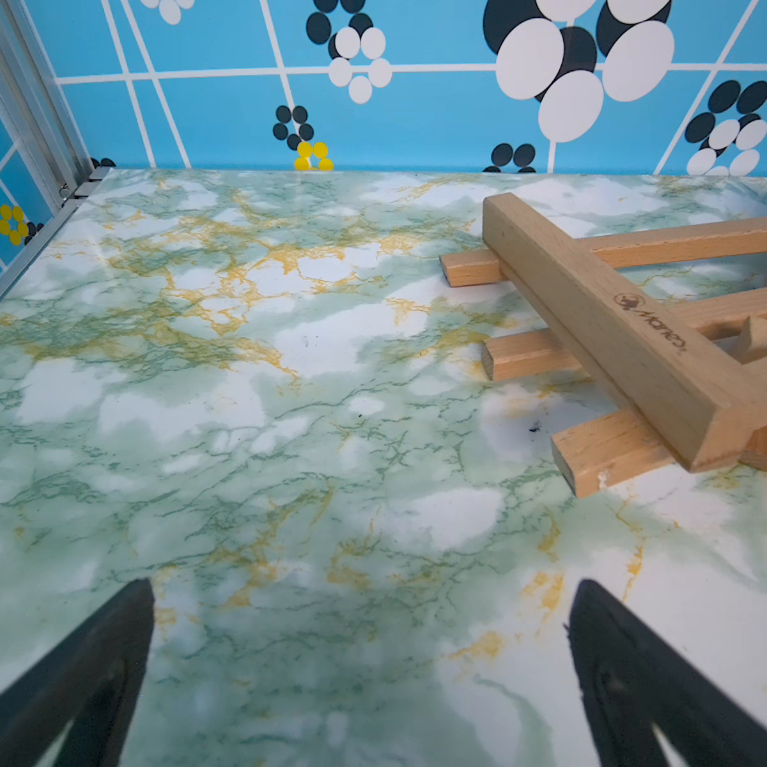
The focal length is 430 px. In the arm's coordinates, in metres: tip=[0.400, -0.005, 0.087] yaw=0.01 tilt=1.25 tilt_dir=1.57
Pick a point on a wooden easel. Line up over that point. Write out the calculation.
Wooden easel: at (709, 408)
Where the gripper would land: (351, 680)
Gap right in the image ≈ 0.104 m
Gap up in the image ≈ 0.048 m
Image right, in the arm's axes = (cos(yaw), sin(yaw)) = (cos(0.01), sin(0.01)) = (1.000, 0.010)
Image up, in the arm's axes = (-sin(yaw), cos(yaw)) = (-0.010, 1.000)
Move = gap right · image right + gap up · image up = 0.104 · (1.000, 0.010) + 0.048 · (-0.010, 1.000) = (0.104, 0.049) m
New position = tip + move = (0.400, -0.005) + (0.104, 0.049) = (0.504, 0.044) m
Distance to move = √(0.104² + 0.049²) = 0.115 m
Already lined up (within 0.02 m)? 0.115 ≥ 0.02, so no
